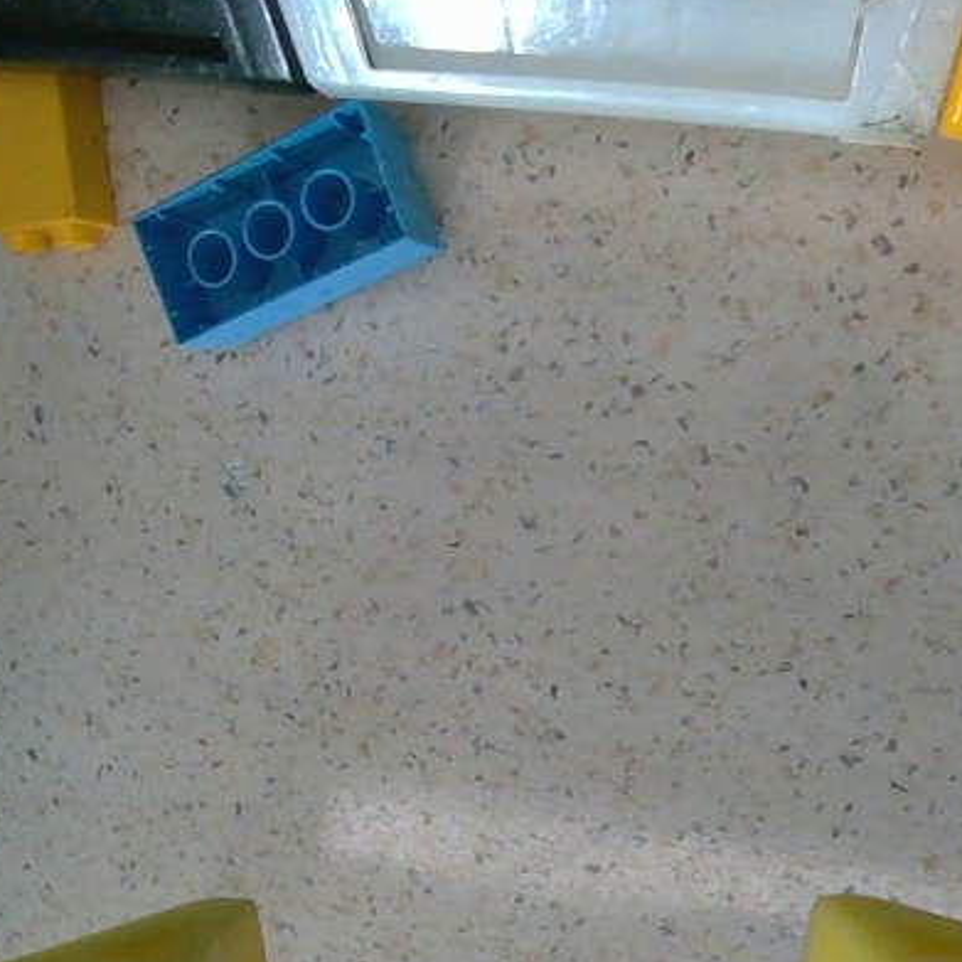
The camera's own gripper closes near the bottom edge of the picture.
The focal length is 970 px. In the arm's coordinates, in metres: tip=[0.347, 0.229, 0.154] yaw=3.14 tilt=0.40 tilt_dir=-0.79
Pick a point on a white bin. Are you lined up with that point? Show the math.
White bin: pixel (613, 50)
Spot straight below the gripper: (702, 631)
Gap right in the image ≈ -0.013 m
Gap up in the image ≈ 0.115 m
Image right, in the arm's axes = (cos(yaw), sin(yaw)) = (cos(3.14), sin(3.14)) = (-1.000, 0.002)
Image up, in the arm's axes = (-sin(yaw), cos(yaw)) = (-0.002, -1.000)
Move = gap right · image right + gap up · image up = -0.013 · (-1.000, 0.002) + 0.115 · (-0.002, -1.000) = (0.013, -0.115) m
Target = tip + move = (0.347, 0.229) + (0.013, -0.115) = (0.360, 0.114) m
Distance to move = √(0.013² + (-0.115)²) = 0.116 m
Lined up (within 0.02 m)? 0.116 ≥ 0.02, so no
